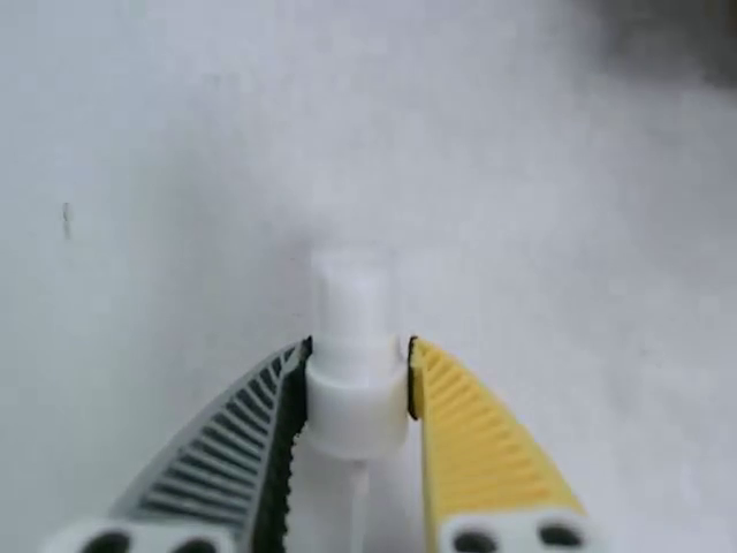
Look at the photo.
The distance from the camera to the point at (x=621, y=120) is 14.0 cm.
The point at (x=514, y=498) sits 8.2 cm from the camera.
Of the pair the point at (x=156, y=430) and the point at (x=688, y=164), the one farther out is the point at (x=156, y=430).
The camera sees the point at (x=489, y=536) at a depth of 7.5 cm.
Between the point at (x=296, y=60) and the point at (x=688, y=164), the distance is 12.1 cm.
The distance between the lens and the point at (x=296, y=60) is 17.3 cm.
The depth of the point at (x=206, y=287) is 18.1 cm.
